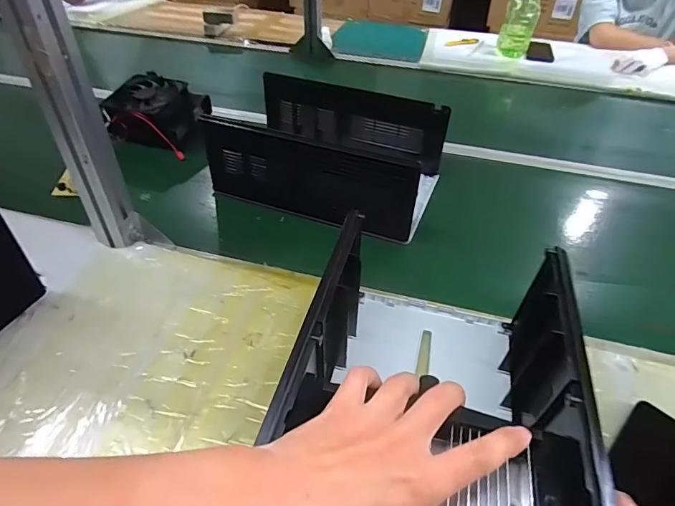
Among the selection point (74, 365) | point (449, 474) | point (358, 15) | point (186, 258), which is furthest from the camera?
point (358, 15)

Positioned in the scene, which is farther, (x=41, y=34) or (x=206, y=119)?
(x=206, y=119)

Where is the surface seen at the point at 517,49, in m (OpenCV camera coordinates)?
(0.499, -0.562, 1.206)

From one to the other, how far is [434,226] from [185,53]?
5.154 ft

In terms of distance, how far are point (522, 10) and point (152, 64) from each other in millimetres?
1463

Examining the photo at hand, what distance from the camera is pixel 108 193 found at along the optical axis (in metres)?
0.534

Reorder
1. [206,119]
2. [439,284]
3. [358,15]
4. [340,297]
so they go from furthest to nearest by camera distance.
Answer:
[358,15], [439,284], [206,119], [340,297]

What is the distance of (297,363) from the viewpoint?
317 mm

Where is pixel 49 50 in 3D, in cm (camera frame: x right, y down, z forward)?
(-27.3, -19.2, 41.4)

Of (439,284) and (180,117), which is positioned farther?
(180,117)

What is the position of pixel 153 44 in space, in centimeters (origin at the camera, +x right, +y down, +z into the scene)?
(-74.8, -85.0, 177.4)

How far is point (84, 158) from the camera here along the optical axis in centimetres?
49.3

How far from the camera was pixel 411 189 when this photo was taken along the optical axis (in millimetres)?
592

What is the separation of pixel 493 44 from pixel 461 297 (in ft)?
3.080

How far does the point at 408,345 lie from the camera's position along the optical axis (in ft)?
1.700

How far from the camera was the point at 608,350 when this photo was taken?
50.0 centimetres

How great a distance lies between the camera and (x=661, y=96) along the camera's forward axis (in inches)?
40.66

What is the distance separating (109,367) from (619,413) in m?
0.526

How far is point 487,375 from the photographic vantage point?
498 millimetres

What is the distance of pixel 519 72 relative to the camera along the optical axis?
1.122 metres

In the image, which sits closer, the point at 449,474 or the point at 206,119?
the point at 449,474

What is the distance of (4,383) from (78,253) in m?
0.209

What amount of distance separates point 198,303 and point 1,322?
0.681 feet
